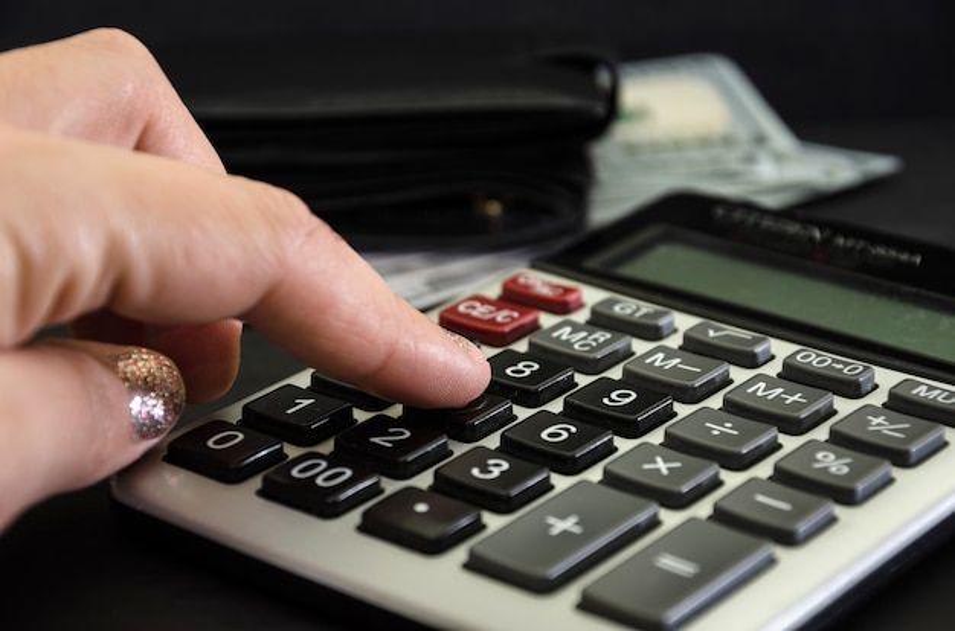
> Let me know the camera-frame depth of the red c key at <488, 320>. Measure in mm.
406
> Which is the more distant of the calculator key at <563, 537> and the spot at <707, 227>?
spot at <707, 227>
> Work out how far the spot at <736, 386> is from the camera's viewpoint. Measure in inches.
15.0
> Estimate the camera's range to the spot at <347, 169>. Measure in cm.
49.6
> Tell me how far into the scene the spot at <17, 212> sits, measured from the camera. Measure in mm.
313
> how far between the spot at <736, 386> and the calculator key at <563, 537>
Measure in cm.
5.8
